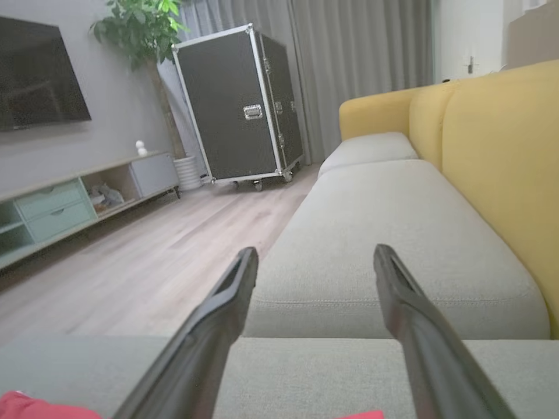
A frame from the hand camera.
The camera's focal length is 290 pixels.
<question>Distance between the surface at (467,22) and the surface at (327,81) please
[A] 0.45m [B] 1.69m [C] 0.70m [D] 1.08m</question>
<answer>[B] 1.69m</answer>
<question>I want to know how far the surface at (327,81) is from the camera.
[A] 1.89m [B] 3.28m</question>
<answer>[B] 3.28m</answer>
<question>Is the surface at (467,22) located more distant from the camera compared to the surface at (17,87)?
[A] Yes [B] No</question>
<answer>[B] No</answer>
<question>Give me the depth of the surface at (314,391).
[A] 0.58m [B] 0.29m</question>
<answer>[B] 0.29m</answer>
<question>The surface at (296,334) closer than 1m to the lens?
[A] Yes [B] No</question>
<answer>[A] Yes</answer>
<question>which of the surface at (60,304) and the surface at (131,359) does the camera see from farther away
[A] the surface at (60,304) [B] the surface at (131,359)</question>
<answer>[A] the surface at (60,304)</answer>
<question>distance from the surface at (131,359) to the surface at (60,304)?
[A] 1.34m [B] 0.65m [C] 0.31m</question>
<answer>[A] 1.34m</answer>
